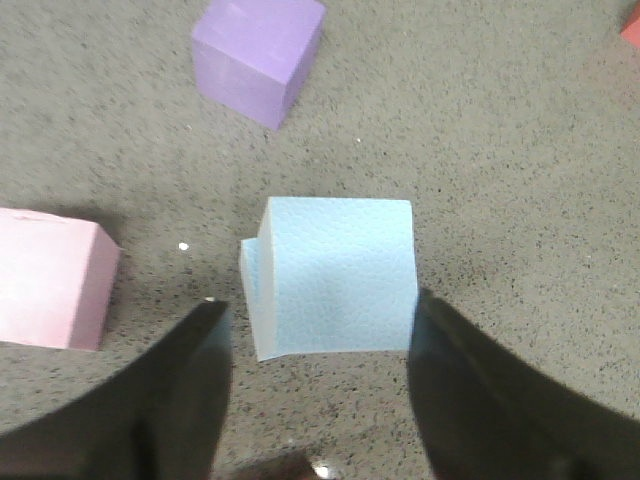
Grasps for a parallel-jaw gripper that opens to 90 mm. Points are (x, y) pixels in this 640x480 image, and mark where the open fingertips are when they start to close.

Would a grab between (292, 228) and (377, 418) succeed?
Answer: No

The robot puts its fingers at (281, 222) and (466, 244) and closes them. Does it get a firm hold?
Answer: No

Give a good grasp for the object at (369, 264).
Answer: [[229, 277], [426, 285]]

